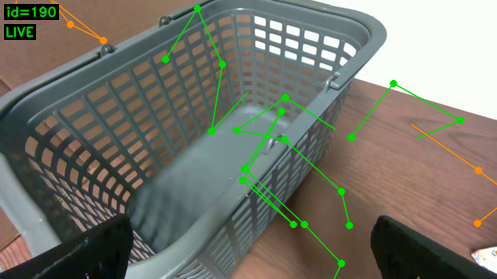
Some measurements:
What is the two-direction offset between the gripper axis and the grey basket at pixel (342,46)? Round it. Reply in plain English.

The alignment correction needed for the grey basket at pixel (342,46) in the tool frame is 14 cm to the right and 3 cm up.

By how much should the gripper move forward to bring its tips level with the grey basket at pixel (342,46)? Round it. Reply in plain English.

Depth-wise, along the approach, the grey basket at pixel (342,46) lies in front of the fingers by 33 cm.

